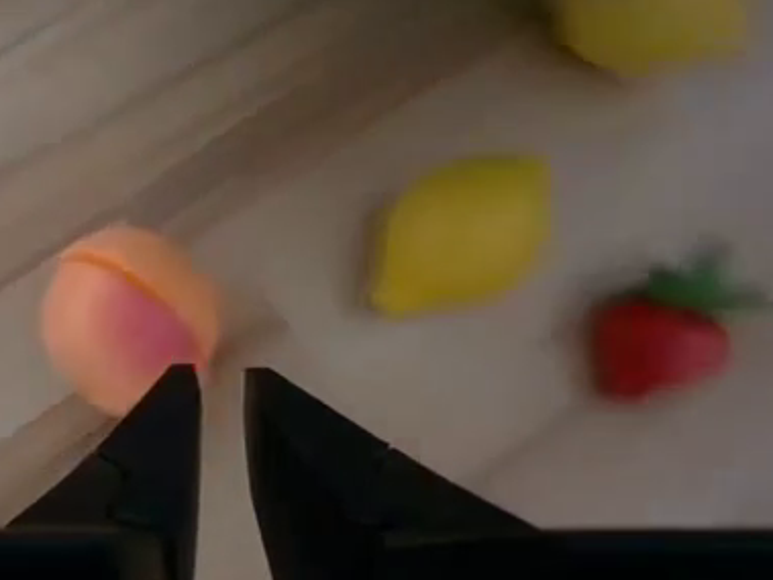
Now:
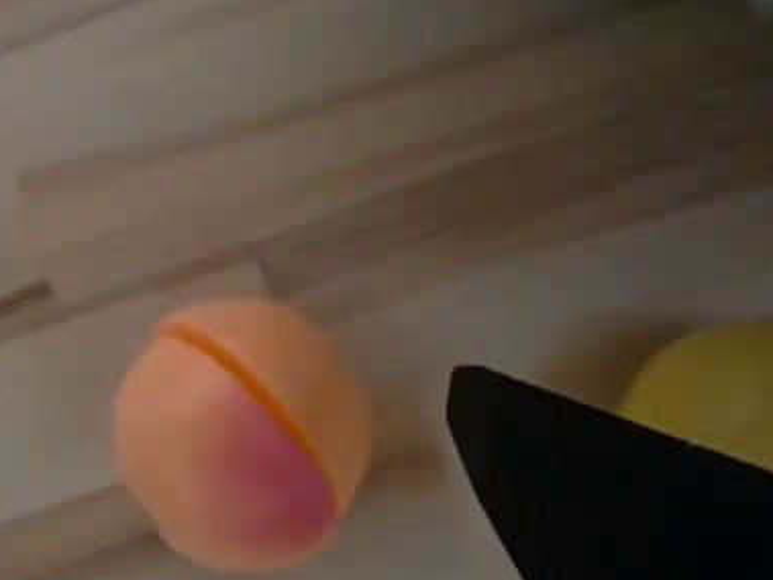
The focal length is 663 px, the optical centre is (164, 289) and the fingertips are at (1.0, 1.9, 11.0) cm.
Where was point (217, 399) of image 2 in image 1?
[102, 291]
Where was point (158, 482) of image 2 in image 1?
[82, 364]
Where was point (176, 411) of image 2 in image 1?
[78, 308]
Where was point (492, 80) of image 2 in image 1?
[262, 51]
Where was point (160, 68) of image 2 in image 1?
[28, 94]
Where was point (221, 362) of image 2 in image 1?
[100, 268]
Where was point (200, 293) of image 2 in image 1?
[89, 246]
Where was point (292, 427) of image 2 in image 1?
[153, 295]
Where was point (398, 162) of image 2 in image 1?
[207, 122]
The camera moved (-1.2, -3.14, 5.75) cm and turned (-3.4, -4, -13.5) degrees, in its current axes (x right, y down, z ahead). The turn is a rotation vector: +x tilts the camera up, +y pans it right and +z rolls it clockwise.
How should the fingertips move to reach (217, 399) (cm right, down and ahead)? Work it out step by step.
Same point in image 1: (102, 291)
Lens distortion: small
With the camera's turn undone = (102, 291) rotated by (3.4, 4, 13.5) degrees = (154, 243)
Disparity in y = 243 − 399 = -156 px
Pixels from centre = 243 − 289 = -46 px
Depth = (focal length × move down − pixels from centre × move ahead) / disparity = (663 × (-3.14) − (-46) × 5.75) / (-156) = (-2081.82 − (-264.5)) / (-156) = -1817.32 / (-156) = 11.6 cm
Right of the camera = (x − centre x) × depth / focal length = (217 − 164) × 11.6 / 663 = 0.9 cm
Down from the camera = (y − centre y) × depth / focal length = (399 − 289) × 11.6 / 663 = 1.9 cm
From the fingertips = (right, down, depth) − fingertips = (0.9, 1.9, 11.6) − (1.0, 1.9, 11.0) = (-0.1, 0.0, 0.6) cm
Between the fingers? maybe
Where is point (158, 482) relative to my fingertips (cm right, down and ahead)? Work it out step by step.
Same point in image 1: (82, 364)
Lens distortion: small
With the camera's turn undone = (82, 364) rotated by (3.4, 4, 13.5) degrees = (118, 309)
Disparity in y = 309 − 482 = -173 px
Pixels from centre = 309 − 289 = 20 px
Depth = (focal length × move down − pixels from centre × move ahead) / disparity = (663 × (-3.14) − 20 × 5.75) / (-173) = (-2081.82 − 115) / (-173) = -2196.82 / (-173) = 12.7 cm
Right of the camera = (x − centre x) × depth / focal length = (158 − 164) × 12.7 / 663 = -0.1 cm
Down from the camera = (y − centre y) × depth / focal length = (482 − 289) × 12.7 / 663 = 3.7 cm
From the fingertips = (right, down, depth) − fingertips = (-0.1, 3.7, 12.7) − (1.0, 1.9, 11.0) = (-1.1, 1.8, 1.7) cm
Between the fingers? no
